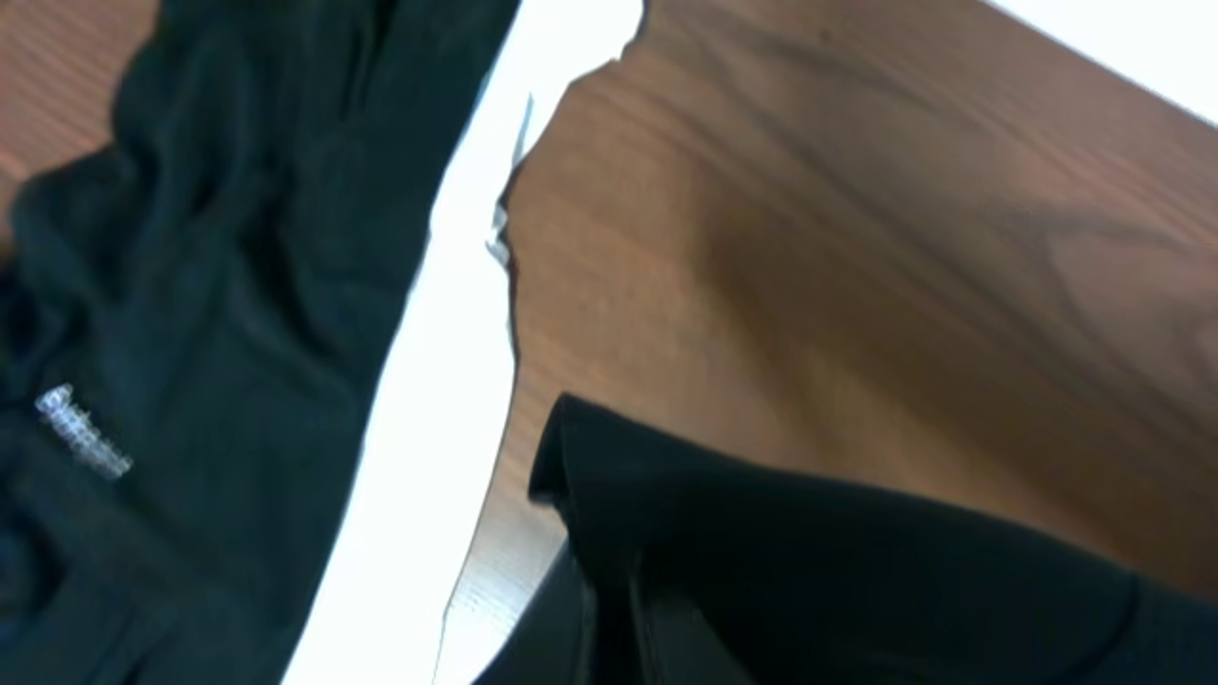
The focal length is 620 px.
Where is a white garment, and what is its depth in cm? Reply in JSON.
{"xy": [370, 644], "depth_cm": 28.1}
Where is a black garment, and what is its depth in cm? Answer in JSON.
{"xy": [221, 240], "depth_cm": 28.2}
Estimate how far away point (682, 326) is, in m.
0.30
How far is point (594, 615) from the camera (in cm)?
7.0
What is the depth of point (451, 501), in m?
0.29
